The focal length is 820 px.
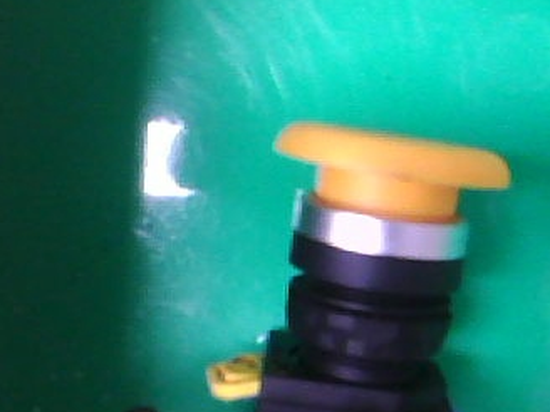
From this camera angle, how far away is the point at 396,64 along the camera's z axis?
0.509 ft

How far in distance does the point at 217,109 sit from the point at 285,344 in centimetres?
4.5

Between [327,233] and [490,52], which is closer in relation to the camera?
[327,233]

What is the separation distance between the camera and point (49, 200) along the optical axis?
0.154m

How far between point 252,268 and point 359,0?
0.054 metres

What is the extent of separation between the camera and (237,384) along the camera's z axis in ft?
0.436

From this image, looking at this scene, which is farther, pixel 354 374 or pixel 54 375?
pixel 54 375

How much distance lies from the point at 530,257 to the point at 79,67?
0.300 feet

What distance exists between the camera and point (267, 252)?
15.5 cm

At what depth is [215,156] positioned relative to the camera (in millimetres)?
154

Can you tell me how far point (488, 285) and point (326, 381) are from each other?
1.80 inches

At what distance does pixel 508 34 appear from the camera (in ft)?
0.511

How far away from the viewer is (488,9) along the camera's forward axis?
0.510ft

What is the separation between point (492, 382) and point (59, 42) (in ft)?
0.337

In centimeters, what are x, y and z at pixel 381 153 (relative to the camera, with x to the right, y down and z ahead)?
(1.6, -0.8, 12.3)

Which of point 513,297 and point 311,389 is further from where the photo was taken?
point 513,297

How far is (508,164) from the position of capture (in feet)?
0.517

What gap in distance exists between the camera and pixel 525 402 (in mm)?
160

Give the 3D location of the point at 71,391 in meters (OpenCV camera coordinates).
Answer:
(-0.037, 0.034, 0.156)

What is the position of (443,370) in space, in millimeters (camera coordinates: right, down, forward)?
(33, 32, 159)
